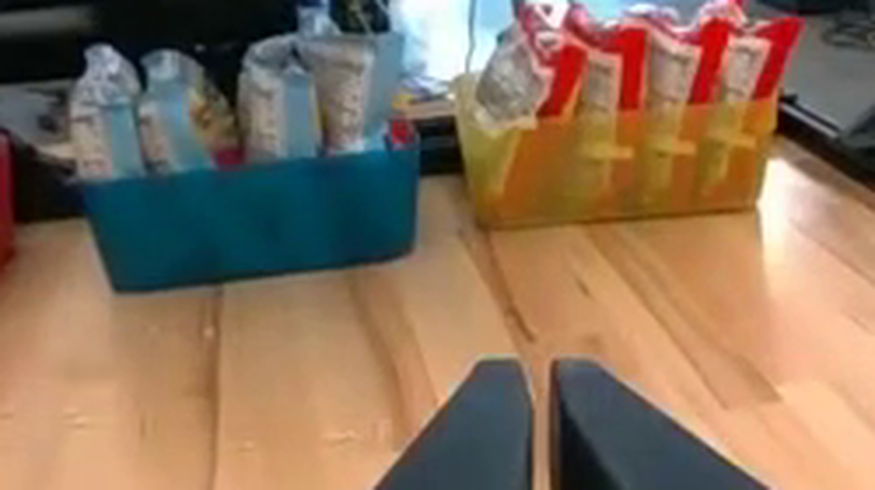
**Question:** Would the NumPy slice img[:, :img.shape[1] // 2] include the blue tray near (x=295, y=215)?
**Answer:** Yes

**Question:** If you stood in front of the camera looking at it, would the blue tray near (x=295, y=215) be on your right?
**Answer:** Yes

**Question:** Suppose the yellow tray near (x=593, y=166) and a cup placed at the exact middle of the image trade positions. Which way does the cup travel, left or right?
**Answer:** Right

